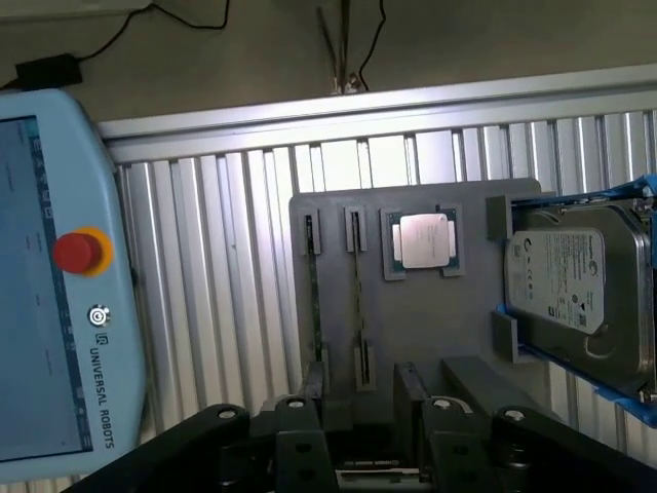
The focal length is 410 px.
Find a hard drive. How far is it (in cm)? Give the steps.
Position in the image: (575, 282)
Endpoints: (578, 199), (581, 374)
Span in the image = √((581 - 578)² + (374 - 199)²) = 175 px
Real span ≈ 10.3 cm
Depth = focal length × real span / span in the image = 410 × 10.3 / 175 = 24.1 cm
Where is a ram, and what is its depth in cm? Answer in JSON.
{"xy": [357, 293], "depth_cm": 33.1}
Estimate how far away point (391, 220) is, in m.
0.32
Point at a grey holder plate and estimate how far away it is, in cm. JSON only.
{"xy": [462, 308], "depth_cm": 33.3}
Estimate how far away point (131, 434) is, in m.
0.31
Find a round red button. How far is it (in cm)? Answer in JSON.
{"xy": [79, 252], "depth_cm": 28.0}
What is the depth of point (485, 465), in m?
0.08
